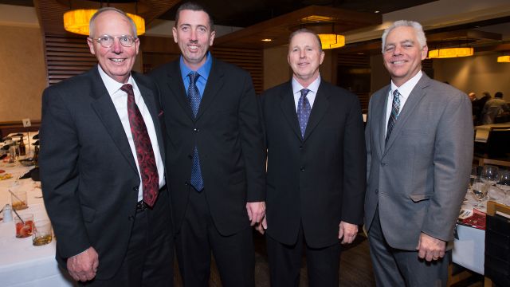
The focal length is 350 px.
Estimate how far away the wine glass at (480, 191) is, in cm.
271.9
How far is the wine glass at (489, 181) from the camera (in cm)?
296.1
